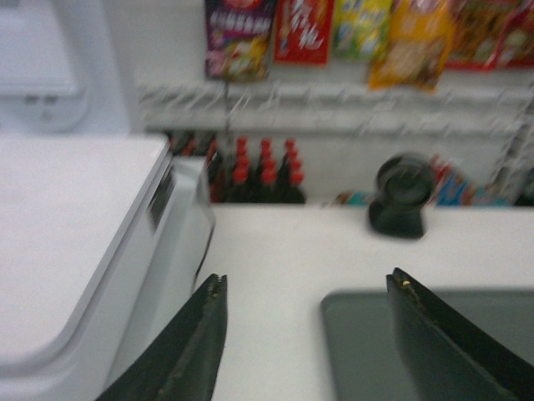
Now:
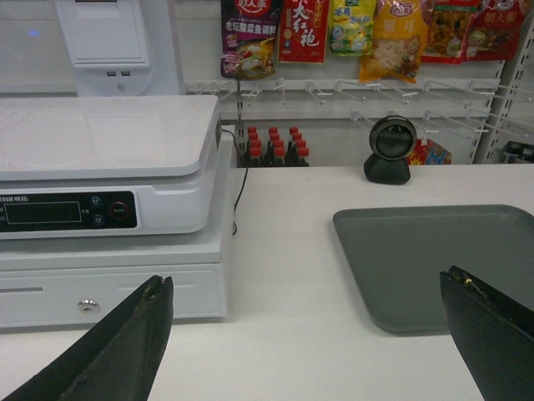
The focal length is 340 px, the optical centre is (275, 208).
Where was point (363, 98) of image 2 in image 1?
[372, 108]
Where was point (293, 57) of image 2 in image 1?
[291, 57]
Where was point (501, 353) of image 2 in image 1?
on the gripper
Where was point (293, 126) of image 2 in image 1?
[290, 137]
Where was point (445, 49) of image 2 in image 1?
[475, 53]
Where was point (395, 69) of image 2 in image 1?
[413, 76]
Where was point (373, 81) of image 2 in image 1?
[385, 88]
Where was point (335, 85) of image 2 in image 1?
[340, 93]
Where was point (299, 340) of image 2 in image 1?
out of view
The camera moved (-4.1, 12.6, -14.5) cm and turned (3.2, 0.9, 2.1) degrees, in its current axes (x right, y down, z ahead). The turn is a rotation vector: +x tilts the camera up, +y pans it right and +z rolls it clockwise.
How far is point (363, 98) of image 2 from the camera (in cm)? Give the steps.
Same point in image 1: (372, 108)
Lens distortion: small
Corrected for the turn = (372, 108) rotated by (-3.2, -0.9, -2.1) degrees = (362, 125)
Shift in y = 125 − 98 = 27 px
Pixels from centre = 125 − 208 = -83 px
Depth = (focal length × move down − pixels from centre × move ahead) / shift = (340 × 12.6 − (-83) × (-14.5)) / 27 = (4284 − 1203.5) / 27 = 3080.5 / 27 = 114.1 cm
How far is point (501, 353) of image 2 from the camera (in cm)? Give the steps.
Same point in image 1: it moves with the camera, so can't triangulate
Estimated depth ≈ 8.1 cm
